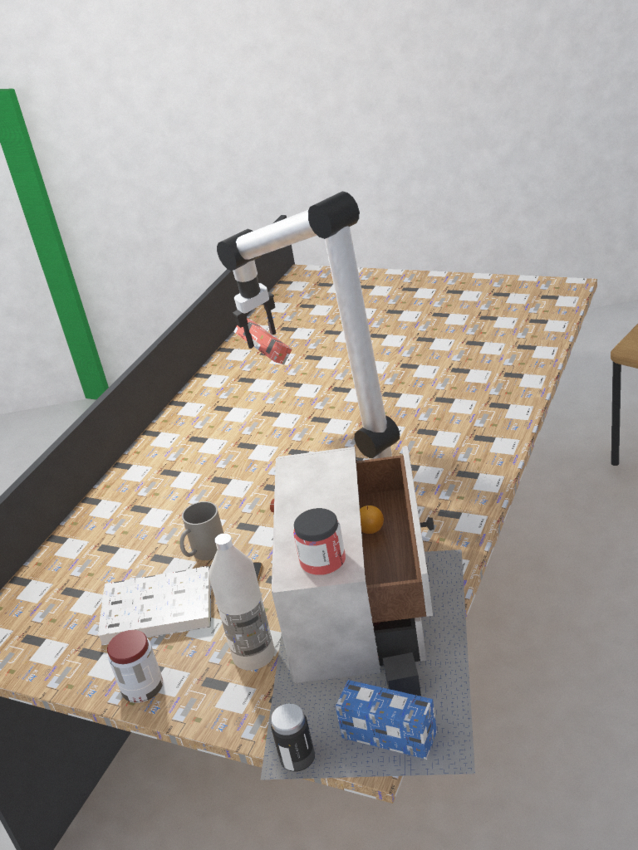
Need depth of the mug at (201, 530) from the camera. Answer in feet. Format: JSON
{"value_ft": 7.4}
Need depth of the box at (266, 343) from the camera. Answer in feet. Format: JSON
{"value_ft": 8.0}
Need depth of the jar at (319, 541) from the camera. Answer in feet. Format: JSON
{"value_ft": 5.9}
